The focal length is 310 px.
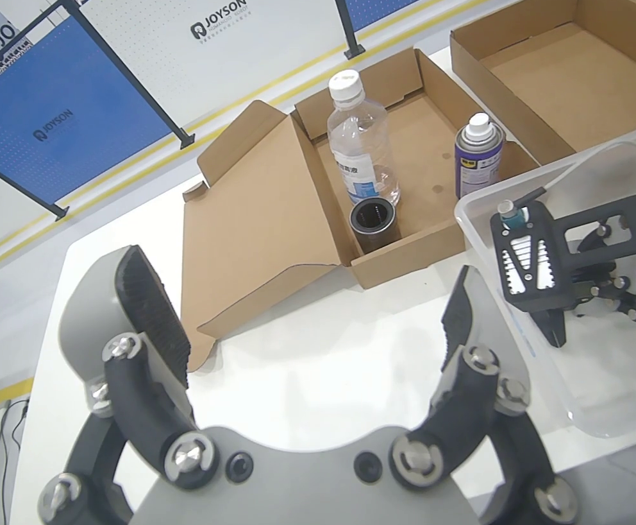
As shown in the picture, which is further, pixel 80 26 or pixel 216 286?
pixel 80 26

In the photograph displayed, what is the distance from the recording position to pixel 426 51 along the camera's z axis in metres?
1.86

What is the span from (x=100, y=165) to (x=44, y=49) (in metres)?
0.97

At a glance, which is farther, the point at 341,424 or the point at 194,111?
the point at 194,111

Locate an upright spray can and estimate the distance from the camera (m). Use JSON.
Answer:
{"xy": [477, 153], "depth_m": 0.298}

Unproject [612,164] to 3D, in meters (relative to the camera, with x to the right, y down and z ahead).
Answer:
(0.266, -0.088, 0.268)

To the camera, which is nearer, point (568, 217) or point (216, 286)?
point (568, 217)

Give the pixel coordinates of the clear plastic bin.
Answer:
(616, 391)

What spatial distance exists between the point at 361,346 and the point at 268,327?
124 millimetres

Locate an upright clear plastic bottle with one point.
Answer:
(361, 147)

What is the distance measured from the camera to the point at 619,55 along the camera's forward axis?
0.40m

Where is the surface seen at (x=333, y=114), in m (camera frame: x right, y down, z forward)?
(0.016, -0.151, 0.307)

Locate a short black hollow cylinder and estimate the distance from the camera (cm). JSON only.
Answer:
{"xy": [376, 221], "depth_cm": 35.4}

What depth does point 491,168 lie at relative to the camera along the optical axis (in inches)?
12.40

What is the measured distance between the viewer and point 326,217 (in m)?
0.36

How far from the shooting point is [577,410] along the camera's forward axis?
0.19m

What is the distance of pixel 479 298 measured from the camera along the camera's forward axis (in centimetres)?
10.6

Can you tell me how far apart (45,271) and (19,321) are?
1.464 feet

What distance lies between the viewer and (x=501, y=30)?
1.478 feet

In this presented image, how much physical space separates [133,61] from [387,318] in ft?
8.31

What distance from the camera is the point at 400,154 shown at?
451mm
